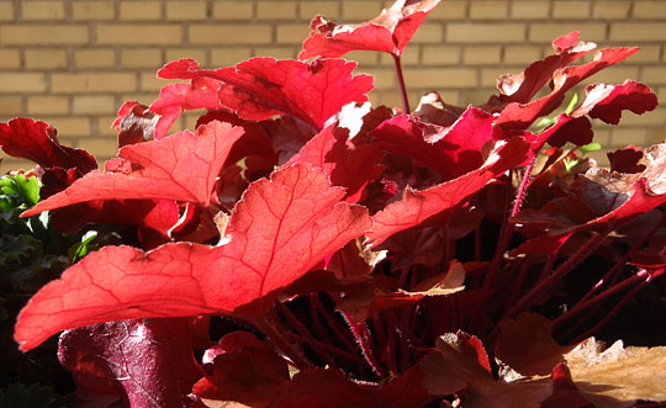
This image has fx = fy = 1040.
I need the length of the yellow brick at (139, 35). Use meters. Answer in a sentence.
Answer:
In the real world, the longest dimension of the yellow brick at (139, 35) is about 0.21 m.
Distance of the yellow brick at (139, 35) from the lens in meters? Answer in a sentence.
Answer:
In camera coordinates, the yellow brick at (139, 35) has a depth of 2.60 m.
